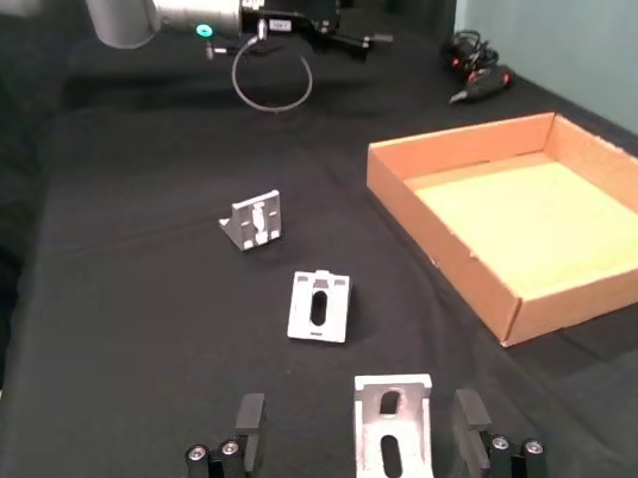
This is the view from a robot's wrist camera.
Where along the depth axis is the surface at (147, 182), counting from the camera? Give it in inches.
Close to 16.6 inches.
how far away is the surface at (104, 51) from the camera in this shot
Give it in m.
Roughly 0.706 meters from the viewpoint.
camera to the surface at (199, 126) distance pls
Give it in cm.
Somewhere near 51.5 centimeters.
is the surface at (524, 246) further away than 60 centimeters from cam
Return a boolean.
False
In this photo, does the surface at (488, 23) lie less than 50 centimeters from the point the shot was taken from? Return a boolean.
False
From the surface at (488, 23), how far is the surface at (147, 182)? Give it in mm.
Around 973 millimeters, point to point.
